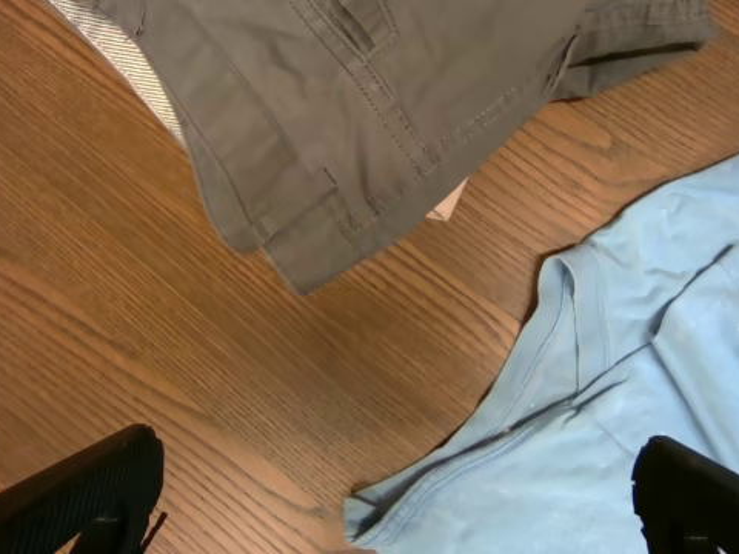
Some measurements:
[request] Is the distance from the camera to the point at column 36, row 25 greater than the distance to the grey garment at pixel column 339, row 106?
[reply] yes
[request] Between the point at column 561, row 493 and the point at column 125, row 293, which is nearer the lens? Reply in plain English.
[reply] The point at column 561, row 493.
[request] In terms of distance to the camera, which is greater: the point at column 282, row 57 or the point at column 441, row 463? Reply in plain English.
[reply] The point at column 441, row 463 is farther.
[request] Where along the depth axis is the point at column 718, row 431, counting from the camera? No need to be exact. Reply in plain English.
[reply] I'd say 27 centimeters.
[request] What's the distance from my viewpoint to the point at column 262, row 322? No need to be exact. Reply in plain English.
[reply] About 32 centimeters.
